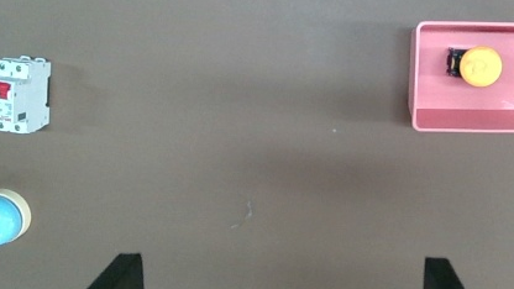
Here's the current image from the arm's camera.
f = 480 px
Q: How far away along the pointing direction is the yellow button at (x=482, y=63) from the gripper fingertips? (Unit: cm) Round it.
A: 30 cm
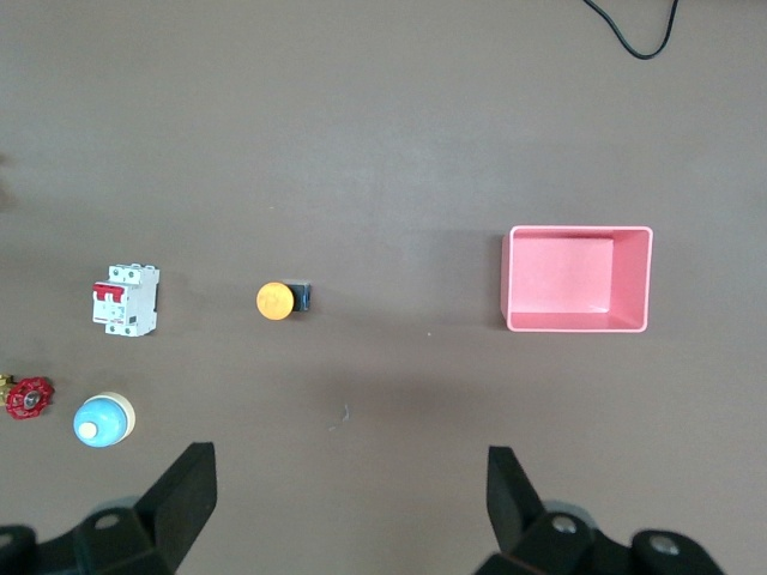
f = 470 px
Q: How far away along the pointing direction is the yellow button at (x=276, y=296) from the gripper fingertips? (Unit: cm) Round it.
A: 31 cm
